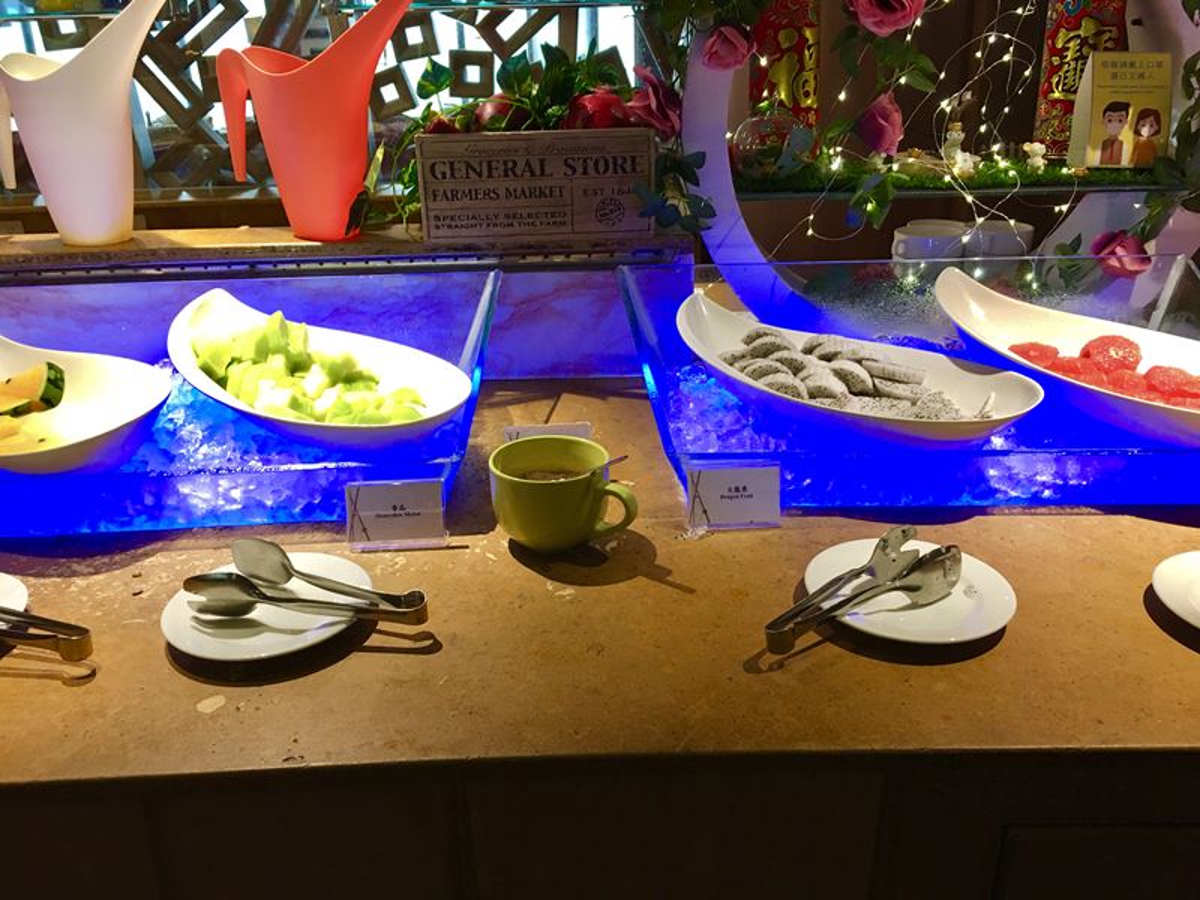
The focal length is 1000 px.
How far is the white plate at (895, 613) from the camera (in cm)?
84.1
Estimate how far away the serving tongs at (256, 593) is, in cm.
81.1
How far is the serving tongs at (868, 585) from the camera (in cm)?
81.1
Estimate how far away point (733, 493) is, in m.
0.963
